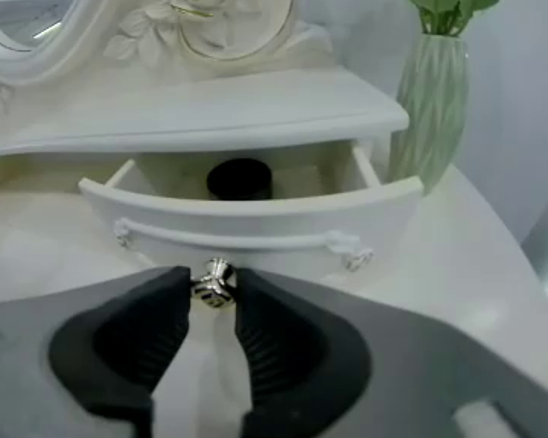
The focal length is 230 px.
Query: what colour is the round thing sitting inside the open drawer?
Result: black
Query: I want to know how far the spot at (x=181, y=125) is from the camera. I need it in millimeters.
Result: 115 mm
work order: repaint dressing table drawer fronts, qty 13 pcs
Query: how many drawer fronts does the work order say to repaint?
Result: the work order says to repaint 13 pcs.
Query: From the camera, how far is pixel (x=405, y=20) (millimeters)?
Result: 180 mm
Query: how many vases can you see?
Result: just one
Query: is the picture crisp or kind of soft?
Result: it's kind of soft and a bit blurry.
